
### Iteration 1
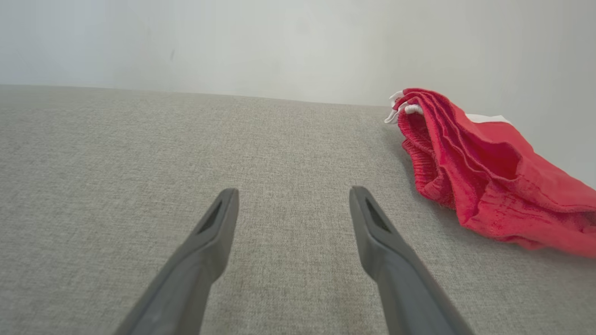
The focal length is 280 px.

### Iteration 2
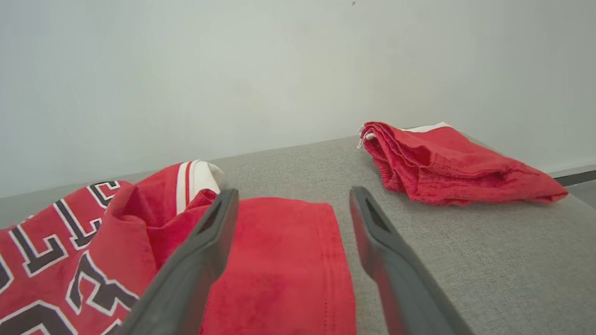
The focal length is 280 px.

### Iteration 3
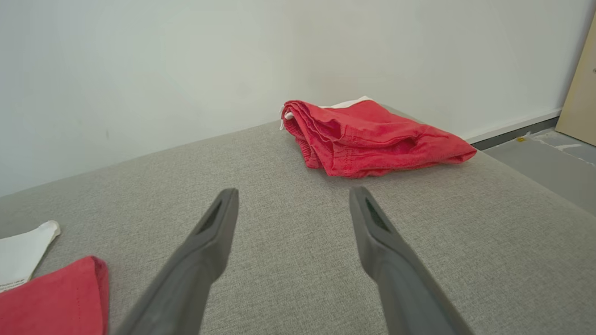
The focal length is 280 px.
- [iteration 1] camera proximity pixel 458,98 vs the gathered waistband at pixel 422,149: The gathered waistband at pixel 422,149
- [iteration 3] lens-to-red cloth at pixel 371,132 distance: 10.3 in
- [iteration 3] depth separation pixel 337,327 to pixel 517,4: 20.2 in
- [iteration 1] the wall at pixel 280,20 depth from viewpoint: 18.1 in
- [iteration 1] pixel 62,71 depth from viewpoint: 19.9 in
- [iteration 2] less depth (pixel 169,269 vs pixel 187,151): Pixel 169,269
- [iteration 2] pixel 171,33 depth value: 21.3 in
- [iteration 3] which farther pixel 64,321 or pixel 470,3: Pixel 470,3
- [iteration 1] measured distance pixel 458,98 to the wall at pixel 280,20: 13.7 in
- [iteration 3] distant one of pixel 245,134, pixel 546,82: Pixel 546,82
